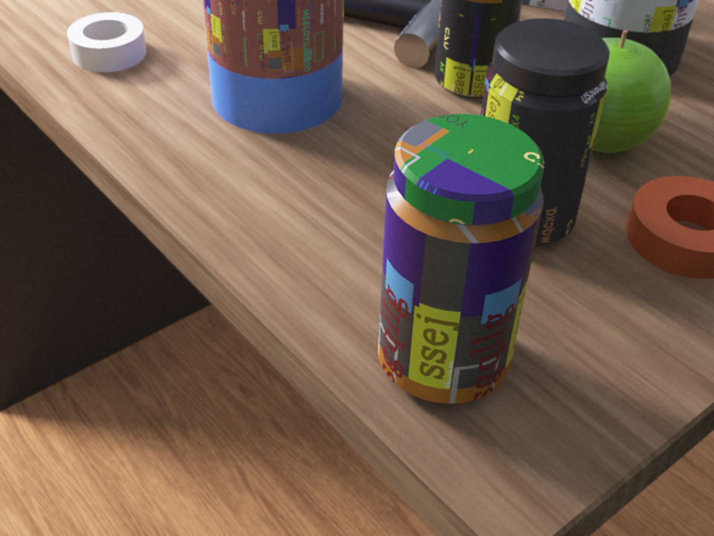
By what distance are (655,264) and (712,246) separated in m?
0.031

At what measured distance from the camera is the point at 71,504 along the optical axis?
54.56 inches

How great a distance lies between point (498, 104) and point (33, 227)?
106.3cm

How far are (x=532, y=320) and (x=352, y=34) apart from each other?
1.031 feet

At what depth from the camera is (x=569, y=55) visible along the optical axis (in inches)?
17.25

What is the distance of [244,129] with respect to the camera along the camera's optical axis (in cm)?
58.5

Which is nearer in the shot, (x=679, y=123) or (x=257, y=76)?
(x=257, y=76)

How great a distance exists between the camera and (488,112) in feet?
1.518

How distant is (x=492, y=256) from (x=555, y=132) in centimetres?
12.0

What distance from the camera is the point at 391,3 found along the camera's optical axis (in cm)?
67.4

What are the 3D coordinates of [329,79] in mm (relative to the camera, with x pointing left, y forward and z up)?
(18, 576, 120)

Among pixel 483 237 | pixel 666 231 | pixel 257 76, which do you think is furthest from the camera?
pixel 257 76

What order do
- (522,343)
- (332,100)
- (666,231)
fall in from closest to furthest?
(522,343)
(666,231)
(332,100)

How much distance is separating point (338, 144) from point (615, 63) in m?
0.174

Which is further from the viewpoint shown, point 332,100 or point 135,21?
point 135,21

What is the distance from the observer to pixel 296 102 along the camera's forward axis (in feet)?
1.870

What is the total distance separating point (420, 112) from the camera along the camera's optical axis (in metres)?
0.604

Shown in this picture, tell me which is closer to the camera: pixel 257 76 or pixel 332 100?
pixel 257 76

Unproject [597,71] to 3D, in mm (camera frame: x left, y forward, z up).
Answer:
(-116, 434, 95)

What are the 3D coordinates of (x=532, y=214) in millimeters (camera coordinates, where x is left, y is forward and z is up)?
(-70, 359, 21)

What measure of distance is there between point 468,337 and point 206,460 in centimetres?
114.1

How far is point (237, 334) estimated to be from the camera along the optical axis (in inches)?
65.26

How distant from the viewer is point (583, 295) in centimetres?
47.6
